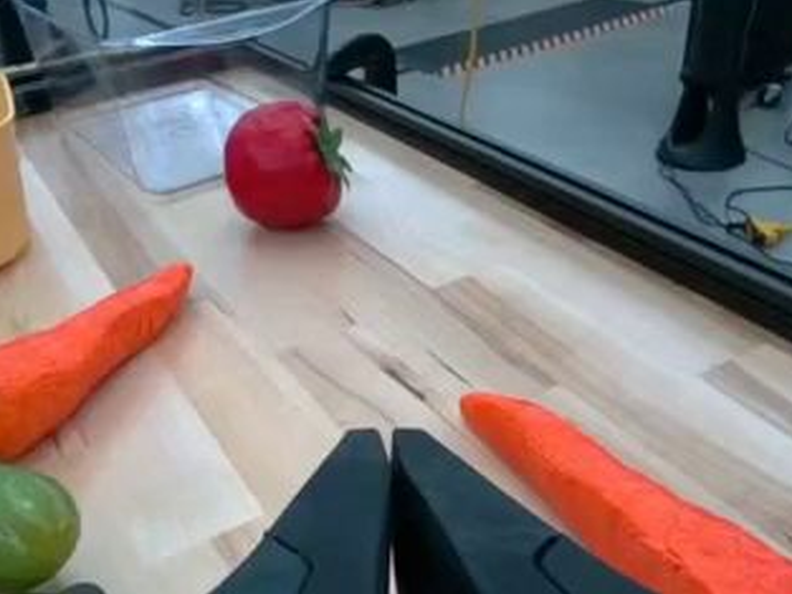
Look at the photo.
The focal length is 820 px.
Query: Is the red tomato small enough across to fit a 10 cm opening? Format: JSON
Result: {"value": true}
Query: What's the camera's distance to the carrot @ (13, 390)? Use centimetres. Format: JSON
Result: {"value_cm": 30.1}
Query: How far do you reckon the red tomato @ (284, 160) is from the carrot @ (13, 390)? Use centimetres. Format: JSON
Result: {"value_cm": 19.6}
